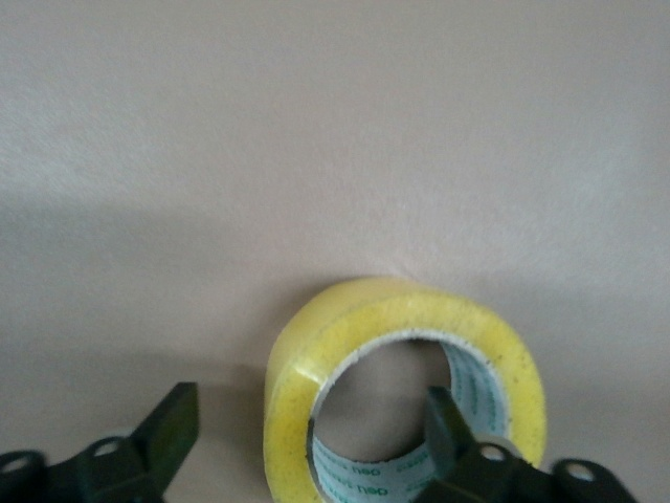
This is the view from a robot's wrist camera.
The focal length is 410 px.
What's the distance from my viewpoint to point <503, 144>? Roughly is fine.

Maybe 20 cm.

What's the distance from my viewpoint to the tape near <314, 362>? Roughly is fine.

Maybe 13 cm.

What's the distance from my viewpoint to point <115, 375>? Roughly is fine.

Maybe 17 cm.

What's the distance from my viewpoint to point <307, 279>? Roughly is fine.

Maybe 19 cm.

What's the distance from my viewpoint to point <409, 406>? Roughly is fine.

Maybe 19 cm.

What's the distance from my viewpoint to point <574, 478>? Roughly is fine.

Maybe 9 cm.

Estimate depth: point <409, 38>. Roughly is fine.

Somewhere near 19 cm.

